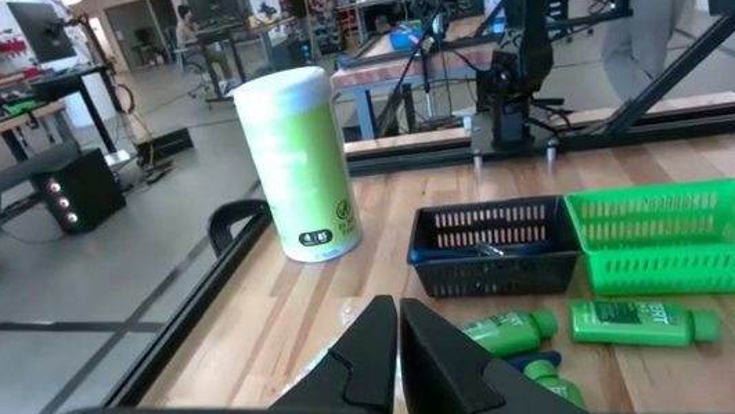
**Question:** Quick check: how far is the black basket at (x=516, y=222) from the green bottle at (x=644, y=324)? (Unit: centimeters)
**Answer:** 17.7

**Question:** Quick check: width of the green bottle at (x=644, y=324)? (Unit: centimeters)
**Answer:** 3.3

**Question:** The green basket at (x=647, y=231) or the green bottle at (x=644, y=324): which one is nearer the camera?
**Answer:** green bottle

